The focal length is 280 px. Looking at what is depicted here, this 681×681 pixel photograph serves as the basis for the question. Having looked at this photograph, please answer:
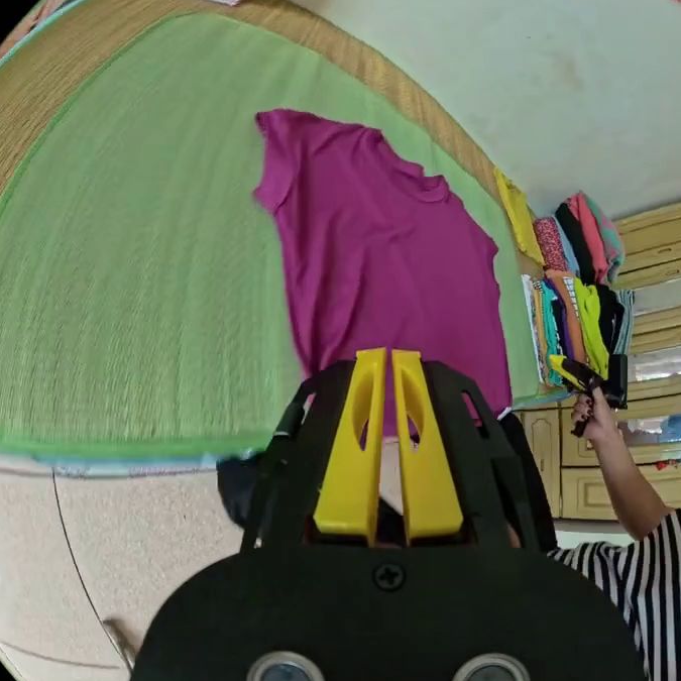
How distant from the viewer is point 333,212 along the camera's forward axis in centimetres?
34.8

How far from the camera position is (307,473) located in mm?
72

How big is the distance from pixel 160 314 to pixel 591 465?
1.837 meters

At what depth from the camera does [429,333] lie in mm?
415

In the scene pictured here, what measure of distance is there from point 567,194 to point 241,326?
151.1 cm

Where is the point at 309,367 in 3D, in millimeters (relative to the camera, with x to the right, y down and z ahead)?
(-31, 27, 284)

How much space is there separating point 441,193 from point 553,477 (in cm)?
164.6

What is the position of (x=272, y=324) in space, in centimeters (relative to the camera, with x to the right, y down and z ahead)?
(-6.6, -1.6, 27.7)

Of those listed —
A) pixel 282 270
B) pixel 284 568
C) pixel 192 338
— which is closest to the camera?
pixel 284 568

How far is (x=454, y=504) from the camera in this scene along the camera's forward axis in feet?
0.194

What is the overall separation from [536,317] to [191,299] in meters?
0.889

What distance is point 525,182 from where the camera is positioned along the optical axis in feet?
3.174

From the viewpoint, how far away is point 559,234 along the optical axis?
3.192 ft

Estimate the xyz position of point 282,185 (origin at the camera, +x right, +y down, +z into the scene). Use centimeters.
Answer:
(-7.1, -18.0, 30.6)

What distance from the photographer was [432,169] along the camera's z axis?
0.558 m

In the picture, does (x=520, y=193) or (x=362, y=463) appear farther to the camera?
(x=520, y=193)

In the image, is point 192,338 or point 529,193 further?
point 529,193

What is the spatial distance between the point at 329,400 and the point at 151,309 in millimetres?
203

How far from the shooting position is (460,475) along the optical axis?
65 millimetres

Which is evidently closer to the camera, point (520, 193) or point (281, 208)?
point (281, 208)

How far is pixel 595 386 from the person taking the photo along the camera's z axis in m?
0.376

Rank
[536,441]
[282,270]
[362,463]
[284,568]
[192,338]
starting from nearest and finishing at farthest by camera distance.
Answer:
[284,568] < [362,463] < [192,338] < [282,270] < [536,441]

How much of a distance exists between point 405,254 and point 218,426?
1.141 ft
